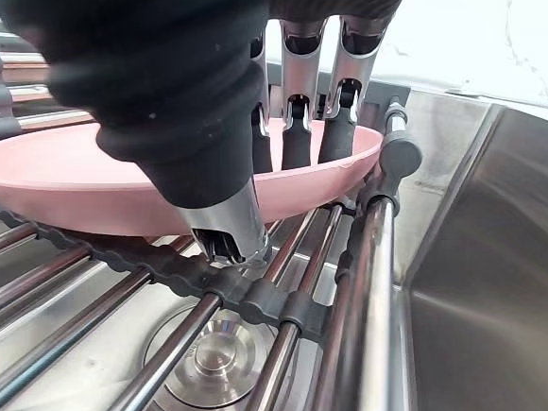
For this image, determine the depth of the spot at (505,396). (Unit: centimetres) 14.6 centimetres.
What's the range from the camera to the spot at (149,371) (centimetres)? 7.1 centimetres.
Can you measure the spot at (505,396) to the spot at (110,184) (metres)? 0.205 metres.
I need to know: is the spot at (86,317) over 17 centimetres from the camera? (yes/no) No.
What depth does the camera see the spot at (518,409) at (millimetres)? 136 millimetres.
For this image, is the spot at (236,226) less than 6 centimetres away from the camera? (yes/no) No.
